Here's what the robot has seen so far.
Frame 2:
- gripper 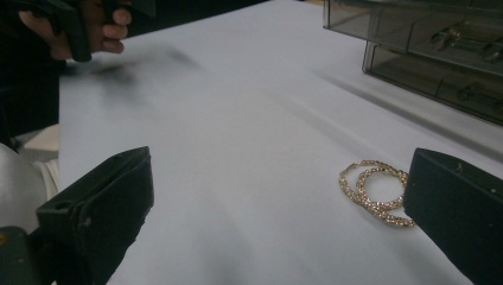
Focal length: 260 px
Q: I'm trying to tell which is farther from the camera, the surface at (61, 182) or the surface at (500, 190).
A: the surface at (61, 182)
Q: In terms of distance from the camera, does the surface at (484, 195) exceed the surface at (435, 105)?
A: nope
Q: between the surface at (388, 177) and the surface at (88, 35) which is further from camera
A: the surface at (88, 35)
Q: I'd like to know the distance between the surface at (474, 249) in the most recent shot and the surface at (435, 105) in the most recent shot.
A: about 21.2 cm
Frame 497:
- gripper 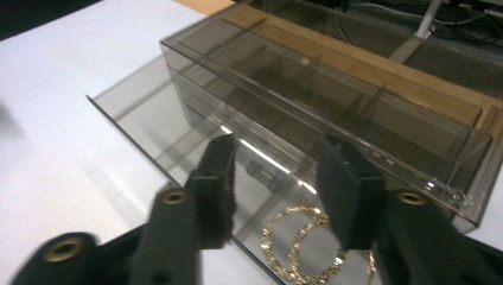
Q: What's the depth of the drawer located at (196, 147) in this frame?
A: about 27.5 cm
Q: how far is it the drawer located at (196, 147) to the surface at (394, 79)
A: about 20.3 cm
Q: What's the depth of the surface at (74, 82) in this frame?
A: about 35.6 cm
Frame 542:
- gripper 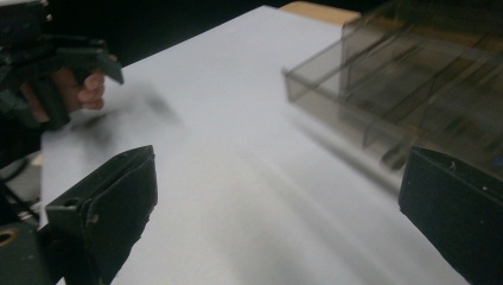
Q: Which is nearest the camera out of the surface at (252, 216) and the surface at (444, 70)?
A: the surface at (444, 70)
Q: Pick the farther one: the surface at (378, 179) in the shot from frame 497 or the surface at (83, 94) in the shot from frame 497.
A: the surface at (83, 94) in the shot from frame 497
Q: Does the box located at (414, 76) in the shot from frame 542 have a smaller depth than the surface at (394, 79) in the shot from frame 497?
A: yep
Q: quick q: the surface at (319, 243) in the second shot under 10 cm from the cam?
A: nope
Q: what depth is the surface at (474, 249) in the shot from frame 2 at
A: about 6.6 cm
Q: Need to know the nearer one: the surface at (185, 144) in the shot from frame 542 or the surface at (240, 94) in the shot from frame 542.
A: the surface at (185, 144) in the shot from frame 542
